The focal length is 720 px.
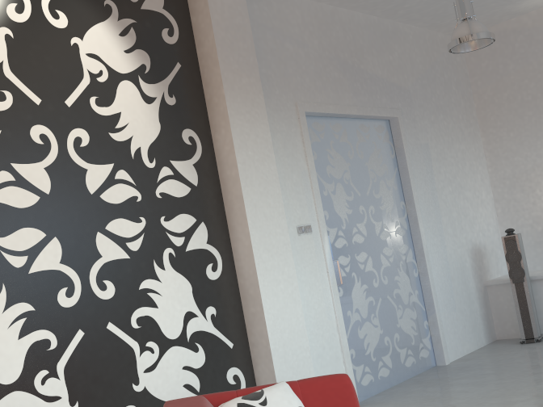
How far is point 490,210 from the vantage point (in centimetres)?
817

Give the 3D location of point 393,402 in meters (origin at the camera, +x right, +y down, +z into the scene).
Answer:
(0.98, 1.61, 5.71)

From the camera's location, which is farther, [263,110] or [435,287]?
[435,287]

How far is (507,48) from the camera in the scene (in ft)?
26.4

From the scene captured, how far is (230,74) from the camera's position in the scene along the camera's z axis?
5.13 meters

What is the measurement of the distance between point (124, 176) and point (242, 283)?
1134 mm

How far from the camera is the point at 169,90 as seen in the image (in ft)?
16.3

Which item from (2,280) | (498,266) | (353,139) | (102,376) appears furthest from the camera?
(498,266)

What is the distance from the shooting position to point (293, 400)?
335 cm

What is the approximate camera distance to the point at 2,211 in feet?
12.9

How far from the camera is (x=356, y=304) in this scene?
6.17 m

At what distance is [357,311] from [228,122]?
2141 mm

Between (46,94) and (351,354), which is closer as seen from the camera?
(46,94)

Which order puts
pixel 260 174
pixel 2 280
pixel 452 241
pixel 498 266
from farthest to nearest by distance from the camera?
pixel 498 266 > pixel 452 241 > pixel 260 174 > pixel 2 280

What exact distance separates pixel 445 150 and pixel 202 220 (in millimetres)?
3633

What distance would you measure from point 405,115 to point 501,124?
164 cm

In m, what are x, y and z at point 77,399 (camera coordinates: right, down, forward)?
(-1.07, 1.09, 4.04)

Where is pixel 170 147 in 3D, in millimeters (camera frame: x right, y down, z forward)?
(-678, -376, 4869)

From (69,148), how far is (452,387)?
3.60m

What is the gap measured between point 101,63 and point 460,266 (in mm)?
4427

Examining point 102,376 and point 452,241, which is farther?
point 452,241

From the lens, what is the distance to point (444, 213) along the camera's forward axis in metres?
7.38

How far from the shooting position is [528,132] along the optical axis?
7932 millimetres
